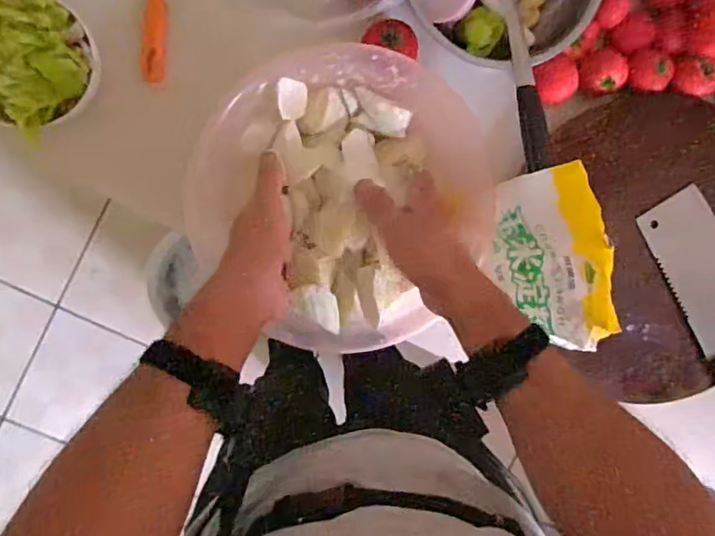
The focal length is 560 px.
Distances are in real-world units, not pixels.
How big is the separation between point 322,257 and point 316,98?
15.8 cm

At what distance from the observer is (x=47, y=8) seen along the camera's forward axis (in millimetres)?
500

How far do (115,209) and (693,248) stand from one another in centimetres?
120.7

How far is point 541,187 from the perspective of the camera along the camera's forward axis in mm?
477

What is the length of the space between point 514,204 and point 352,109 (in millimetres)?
189

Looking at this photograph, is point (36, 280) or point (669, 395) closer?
point (669, 395)

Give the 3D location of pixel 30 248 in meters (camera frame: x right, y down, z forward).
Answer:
(-0.772, -0.046, 1.357)

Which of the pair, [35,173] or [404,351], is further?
[35,173]

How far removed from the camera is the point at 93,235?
4.472 feet

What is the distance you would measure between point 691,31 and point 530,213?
298 millimetres

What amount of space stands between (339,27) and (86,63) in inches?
9.38

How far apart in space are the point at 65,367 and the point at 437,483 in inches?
50.64

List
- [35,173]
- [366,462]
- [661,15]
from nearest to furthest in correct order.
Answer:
[366,462] → [661,15] → [35,173]

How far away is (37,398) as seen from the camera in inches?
56.29

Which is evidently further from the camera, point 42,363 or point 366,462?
point 42,363

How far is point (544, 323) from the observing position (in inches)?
20.73

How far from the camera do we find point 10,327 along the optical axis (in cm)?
139.4

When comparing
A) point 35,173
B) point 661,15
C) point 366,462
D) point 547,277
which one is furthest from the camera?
point 35,173

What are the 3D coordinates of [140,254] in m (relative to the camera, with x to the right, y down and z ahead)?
(-0.536, -0.034, 1.406)

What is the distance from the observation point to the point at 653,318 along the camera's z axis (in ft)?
2.057

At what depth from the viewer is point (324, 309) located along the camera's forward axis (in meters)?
0.524

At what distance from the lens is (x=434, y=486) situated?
0.418m

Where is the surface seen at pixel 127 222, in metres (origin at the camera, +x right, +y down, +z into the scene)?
(-0.552, -0.109, 1.367)
